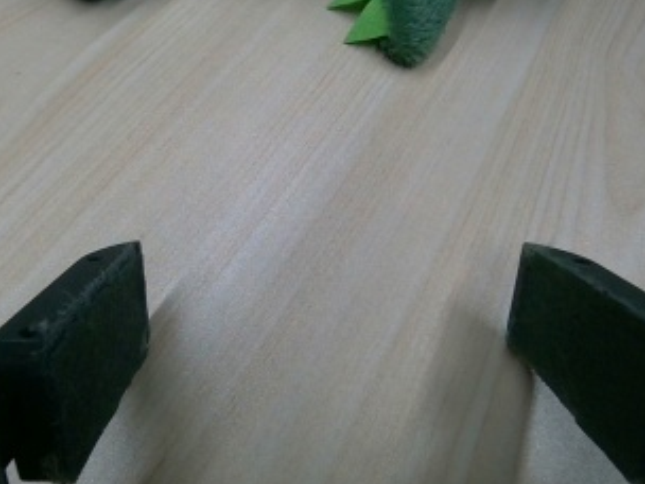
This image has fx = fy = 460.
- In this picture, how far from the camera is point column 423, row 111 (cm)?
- Maybe 13.7cm.
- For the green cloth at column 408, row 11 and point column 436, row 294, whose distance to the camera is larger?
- The green cloth at column 408, row 11 lies farther out.
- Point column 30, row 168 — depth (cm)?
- About 11.9cm.
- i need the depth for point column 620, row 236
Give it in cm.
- Somewhere near 12.1cm.
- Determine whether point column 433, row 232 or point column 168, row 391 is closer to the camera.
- Looks like point column 168, row 391.
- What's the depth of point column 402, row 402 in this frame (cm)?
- Point column 402, row 402 sits about 9.9cm away.
